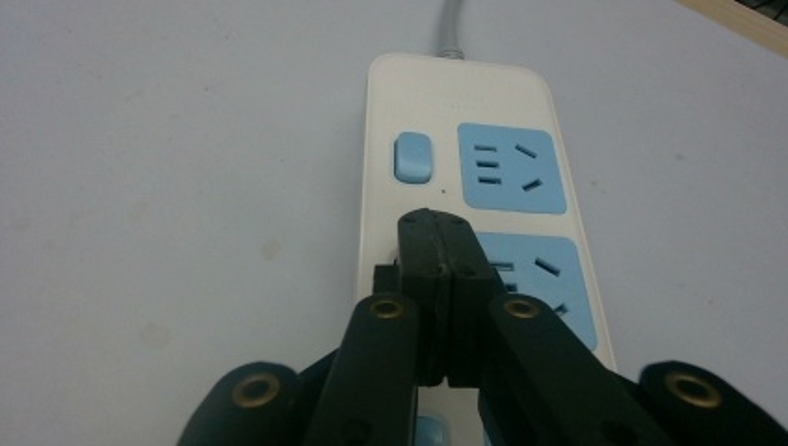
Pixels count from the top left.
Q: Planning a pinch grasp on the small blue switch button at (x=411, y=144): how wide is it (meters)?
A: 0.012 m
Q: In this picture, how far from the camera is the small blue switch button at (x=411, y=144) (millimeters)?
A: 130 mm
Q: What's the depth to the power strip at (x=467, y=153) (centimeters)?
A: 13.4 cm
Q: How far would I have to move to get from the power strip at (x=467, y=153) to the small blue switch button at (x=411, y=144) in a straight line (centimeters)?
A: 1.9 cm
